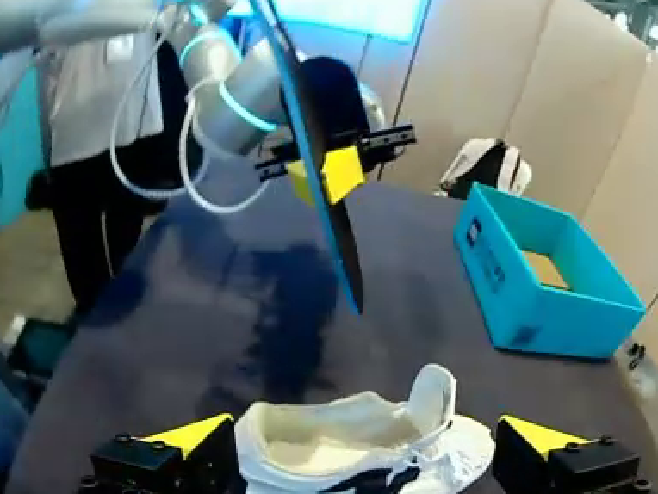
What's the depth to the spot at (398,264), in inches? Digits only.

27.2

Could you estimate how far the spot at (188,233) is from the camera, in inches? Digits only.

25.9

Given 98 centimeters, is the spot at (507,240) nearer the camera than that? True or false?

true

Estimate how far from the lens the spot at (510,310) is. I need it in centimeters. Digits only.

51.9

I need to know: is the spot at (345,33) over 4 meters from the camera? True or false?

false

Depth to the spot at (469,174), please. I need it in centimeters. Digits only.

180.2

